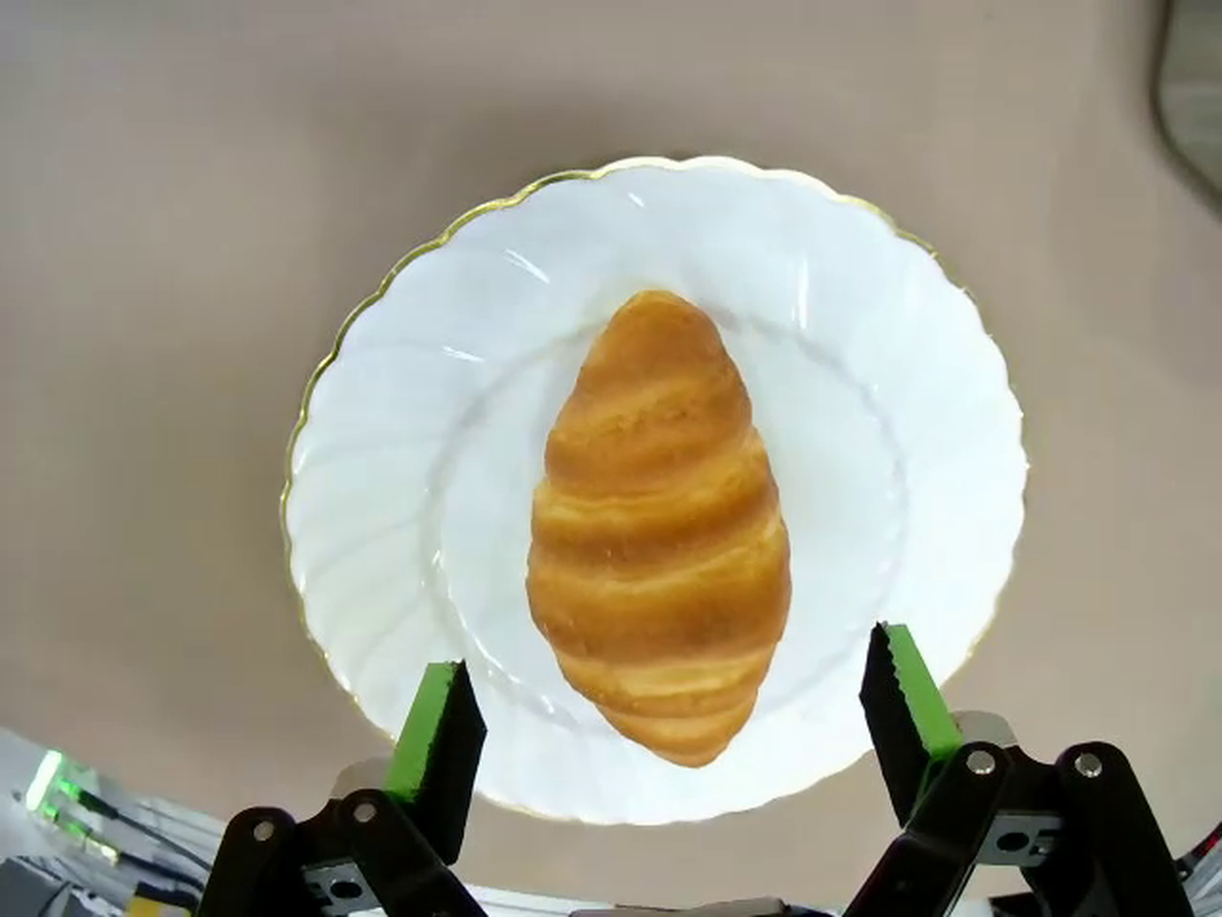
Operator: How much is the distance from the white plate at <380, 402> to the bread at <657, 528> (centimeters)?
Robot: 8 cm
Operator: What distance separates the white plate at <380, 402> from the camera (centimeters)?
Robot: 17 cm
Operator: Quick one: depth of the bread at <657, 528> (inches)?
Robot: 6 in
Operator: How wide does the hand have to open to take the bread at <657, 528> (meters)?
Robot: 0.06 m
